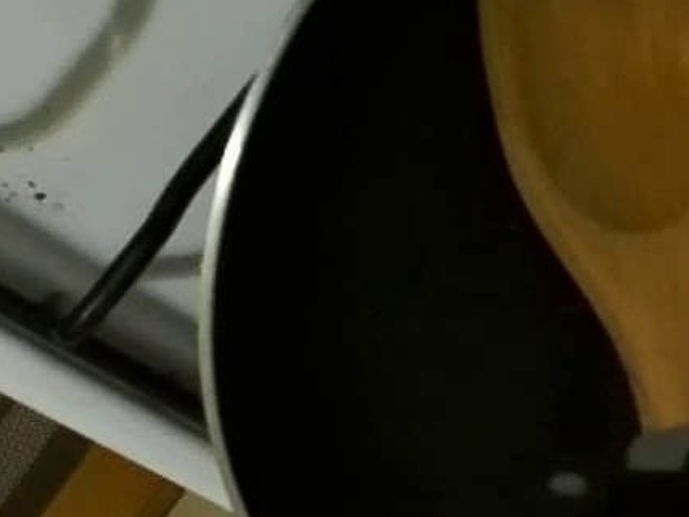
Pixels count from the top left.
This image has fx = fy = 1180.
<question>Compute the depth of the spot at pixel [525, 24] in camera coordinates. Round it. Use a full sentence.</question>
<answer>From the lens, the spot at pixel [525, 24] is about 28 centimeters away.</answer>
<question>Give me the range from the camera to the spot at pixel [515, 99]. Round it. Use a full sentence.</question>
<answer>The distance from the camera to the spot at pixel [515, 99] is 28 centimeters.</answer>
<question>Estimate the distance from the camera to the spot at pixel [636, 250]. Round it. Use a full sentence.</question>
<answer>The image puts the spot at pixel [636, 250] at a depth of 28 centimeters.</answer>
<question>Find the depth of the spot at pixel [8, 60]. Round it. Use a full sentence.</question>
<answer>The distance between the camera and the spot at pixel [8, 60] comes out to 32 centimeters.</answer>
